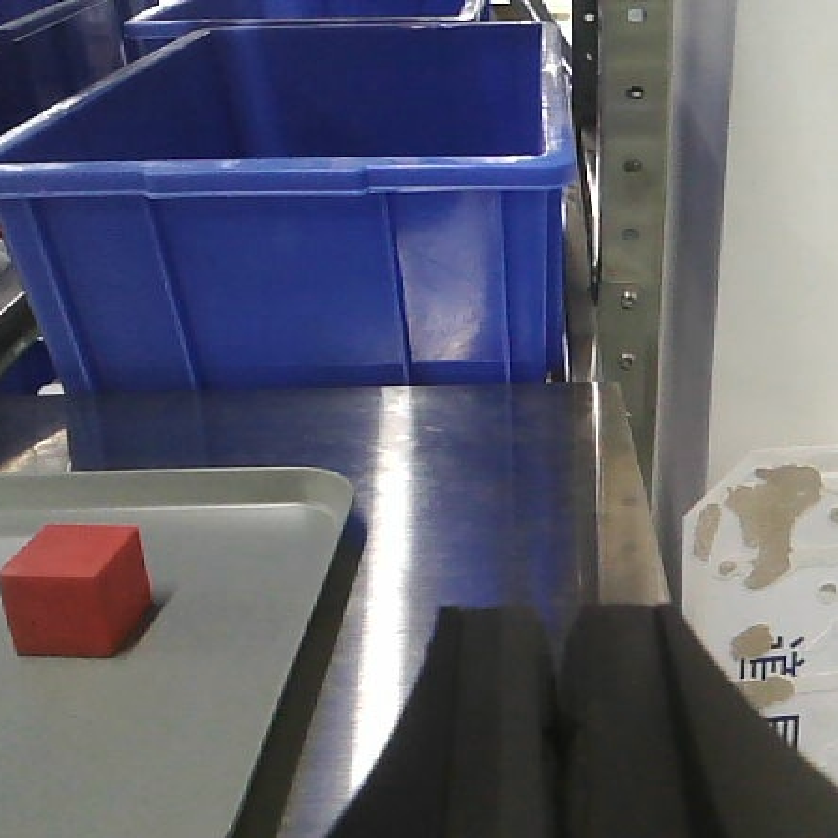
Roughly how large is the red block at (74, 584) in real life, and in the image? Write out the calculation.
Physical size ≈ 4.9 cm
Opposite edges: (74, 525), (74, 657)
Size in the image = 657 - 525 = 132 px
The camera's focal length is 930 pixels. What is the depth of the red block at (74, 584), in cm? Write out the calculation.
Distance = focal length × physical size / size in the image = 930 × 4.9 / 132 = 34.5 cm
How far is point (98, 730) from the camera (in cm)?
31.6
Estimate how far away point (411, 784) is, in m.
0.081
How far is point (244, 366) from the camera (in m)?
0.591
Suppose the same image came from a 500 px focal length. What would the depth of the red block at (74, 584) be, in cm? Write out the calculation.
Distance = focal length × physical size / size in the image = 500 × 4.9 / 132 = 18.6 cm
